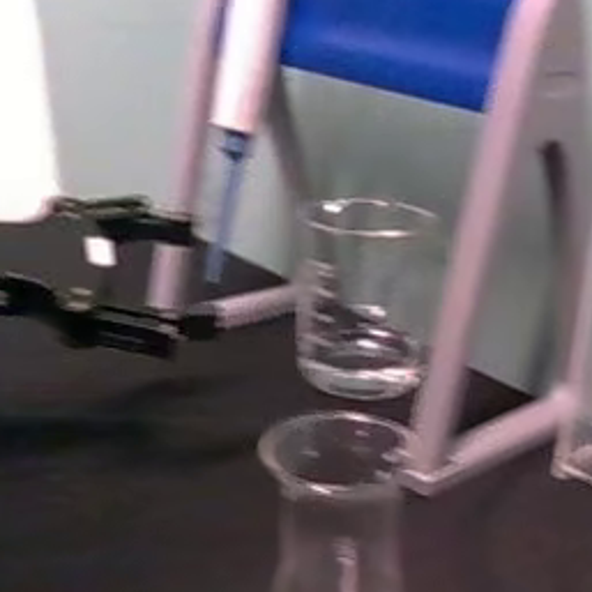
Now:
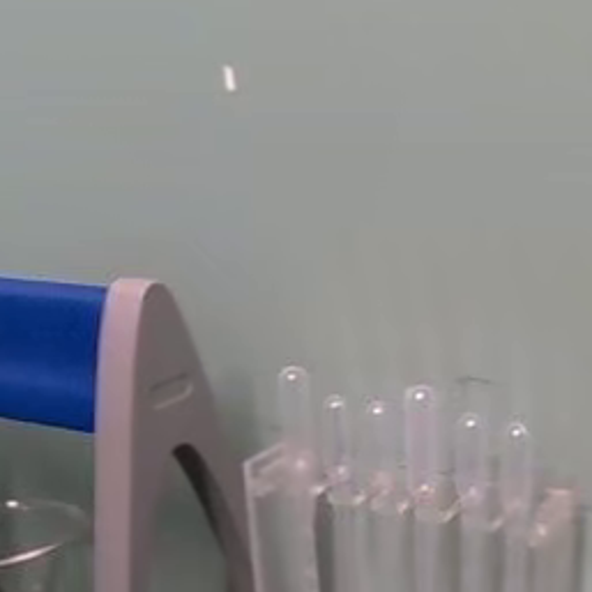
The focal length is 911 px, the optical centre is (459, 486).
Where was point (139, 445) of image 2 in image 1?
[521, 126]
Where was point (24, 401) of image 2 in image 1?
[426, 80]
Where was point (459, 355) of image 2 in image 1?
out of view
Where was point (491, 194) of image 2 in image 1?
out of view
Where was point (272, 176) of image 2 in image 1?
out of view
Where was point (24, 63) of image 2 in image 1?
out of view
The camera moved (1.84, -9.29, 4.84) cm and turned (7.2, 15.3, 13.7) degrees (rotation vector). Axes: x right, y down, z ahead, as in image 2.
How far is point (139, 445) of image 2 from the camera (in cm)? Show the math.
Same point in image 1: (521, 126)
Lens distortion: small
Corrected for the turn = (521, 126) rotated by (-7.2, -15.3, -13.7) degrees = (206, 269)
Shift in y = 269 - 445 = -176 px
Pixels from centre = 269 - 486 = -217 px
Depth = (focal length * move down - pixels from centre * move ahead) / shift = (911 * (-9.29) - (-217) * 4.84) / (-176) = (-8463.19 - (-1050.28)) / (-176) = -7412.91 / (-176) = 42.1 cm
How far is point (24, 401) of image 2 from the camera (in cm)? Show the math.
Same point in image 1: (426, 80)
Lens distortion: small
Corrected for the turn = (426, 80) rotated by (-7.2, -15.3, -13.7) degrees = (98, 239)
Shift in y = 239 - 401 = -162 px
Pixels from centre = 239 - 486 = -247 px
Depth = (focal length * move down - pixels from centre * move ahead) / shift = (911 * (-9.29) - (-247) * 4.84) / (-162) = (-8463.19 - (-1195.48)) / (-162) = -7267.71 / (-162) = 44.9 cm
